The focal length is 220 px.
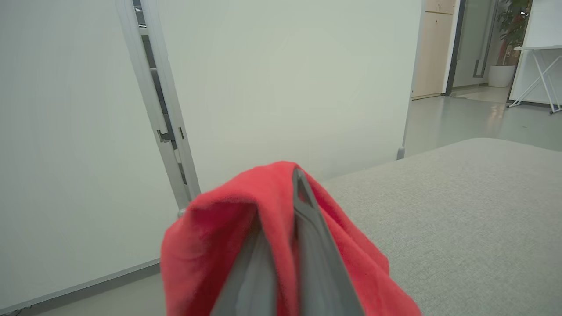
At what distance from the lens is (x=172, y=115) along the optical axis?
0.618 meters

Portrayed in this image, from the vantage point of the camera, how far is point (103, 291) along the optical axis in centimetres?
68.5

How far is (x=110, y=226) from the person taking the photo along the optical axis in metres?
0.640

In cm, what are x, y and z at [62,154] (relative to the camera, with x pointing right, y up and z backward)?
(-56.2, 0.5, -53.4)

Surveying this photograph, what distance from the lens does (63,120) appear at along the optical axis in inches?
20.19

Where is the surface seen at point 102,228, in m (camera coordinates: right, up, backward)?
(-0.536, -0.215, -0.631)

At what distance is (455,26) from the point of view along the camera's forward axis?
10.139 ft

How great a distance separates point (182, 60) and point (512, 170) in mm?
901

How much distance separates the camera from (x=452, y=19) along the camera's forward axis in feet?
10.228

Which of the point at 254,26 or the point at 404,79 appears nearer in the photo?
the point at 254,26

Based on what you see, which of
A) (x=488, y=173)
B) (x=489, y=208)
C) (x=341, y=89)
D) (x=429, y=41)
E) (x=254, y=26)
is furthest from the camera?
(x=429, y=41)

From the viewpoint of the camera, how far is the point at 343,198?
46.4cm

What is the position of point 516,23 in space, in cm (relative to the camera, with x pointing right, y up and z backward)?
(381.1, 215.4, -321.3)

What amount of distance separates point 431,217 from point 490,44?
4.927m

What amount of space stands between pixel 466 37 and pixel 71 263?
4.920 meters

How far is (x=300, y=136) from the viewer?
0.812m

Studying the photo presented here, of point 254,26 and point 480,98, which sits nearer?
point 254,26

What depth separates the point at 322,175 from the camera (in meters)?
0.917

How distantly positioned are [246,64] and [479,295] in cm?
69.6

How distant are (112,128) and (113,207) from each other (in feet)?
0.786

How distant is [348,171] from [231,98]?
1.999ft

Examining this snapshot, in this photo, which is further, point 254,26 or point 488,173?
point 254,26

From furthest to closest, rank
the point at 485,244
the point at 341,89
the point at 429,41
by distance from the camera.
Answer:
the point at 429,41
the point at 341,89
the point at 485,244
